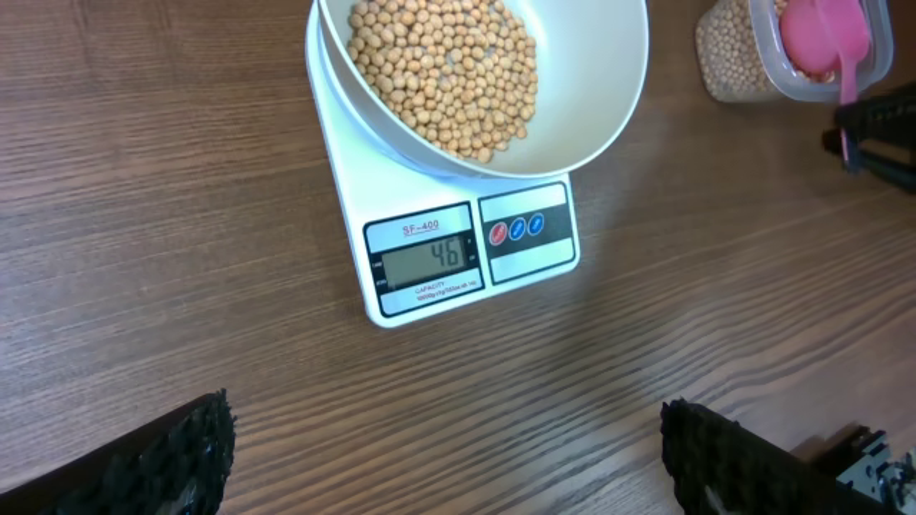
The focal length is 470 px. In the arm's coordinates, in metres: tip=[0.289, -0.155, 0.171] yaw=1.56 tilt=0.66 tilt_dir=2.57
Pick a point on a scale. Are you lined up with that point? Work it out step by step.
Scale: at (460, 238)
Going straight down, the gripper lands at: (335, 343)
Error right in the picture ≈ 0.067 m
Error up in the picture ≈ 0.063 m
Picture right, in the arm's axes = (cos(yaw), sin(yaw)) = (cos(1.56), sin(1.56)) = (0.011, 1.000)
Picture up, in the arm's axes = (-sin(yaw), cos(yaw)) = (-1.000, 0.011)
Move = error right × picture right + error up × picture up = 0.067 × (0.011, 1.000) + 0.063 × (-1.000, 0.011) = (-0.062, 0.068) m
New position = tip + move = (0.289, -0.155) + (-0.062, 0.068) = (0.227, -0.087) m
Distance to move = √((-0.062)² + 0.068²) = 0.092 m
Lined up (within 0.02 m)? 0.092 ≥ 0.02, so no
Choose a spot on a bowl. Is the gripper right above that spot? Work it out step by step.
Bowl: at (590, 33)
Going straight down, the gripper lands at: (335, 343)
Error right in the picture ≈ 0.124 m
Error up in the picture ≈ 0.175 m
Picture right, in the arm's axes = (cos(yaw), sin(yaw)) = (cos(1.56), sin(1.56)) = (0.011, 1.000)
Picture up, in the arm's axes = (-sin(yaw), cos(yaw)) = (-1.000, 0.011)
Move = error right × picture right + error up × picture up = 0.124 × (0.011, 1.000) + 0.175 × (-1.000, 0.011) = (-0.174, 0.126) m
New position = tip + move = (0.289, -0.155) + (-0.174, 0.126) = (0.115, -0.029) m
Distance to move = √((-0.174)² + 0.126²) = 0.215 m
Lined up (within 0.02 m)? 0.215 ≥ 0.02, so no
